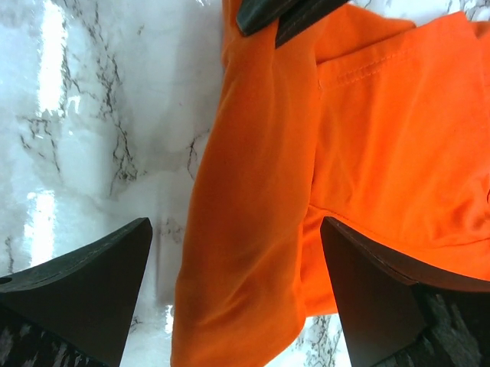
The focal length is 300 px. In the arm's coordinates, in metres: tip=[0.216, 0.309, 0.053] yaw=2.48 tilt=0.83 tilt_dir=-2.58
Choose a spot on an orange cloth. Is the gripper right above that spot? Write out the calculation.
Orange cloth: pixel (356, 124)
Where the gripper would land: (234, 224)
Error right in the image ≈ 0.092 m
Error up in the image ≈ 0.054 m
Image right, in the arm's axes = (cos(yaw), sin(yaw)) = (cos(2.48), sin(2.48)) = (-0.789, 0.614)
Image up, in the arm's axes = (-sin(yaw), cos(yaw)) = (-0.614, -0.789)
Move = error right · image right + error up · image up = 0.092 · (-0.789, 0.614) + 0.054 · (-0.614, -0.789) = (-0.106, 0.014) m
Target = tip + move = (0.216, 0.309) + (-0.106, 0.014) = (0.110, 0.323) m
Distance to move = √((-0.106)² + 0.014²) = 0.107 m
Lined up (within 0.02 m)? 0.107 ≥ 0.02, so no
